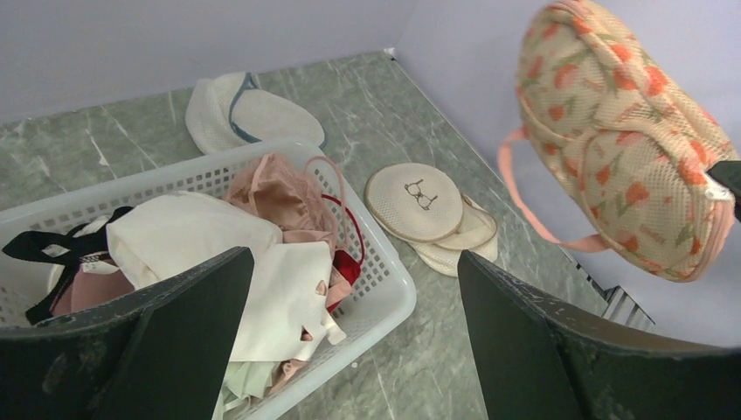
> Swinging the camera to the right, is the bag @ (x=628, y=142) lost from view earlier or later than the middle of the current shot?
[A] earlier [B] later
B
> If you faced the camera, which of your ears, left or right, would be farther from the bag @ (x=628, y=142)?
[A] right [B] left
A
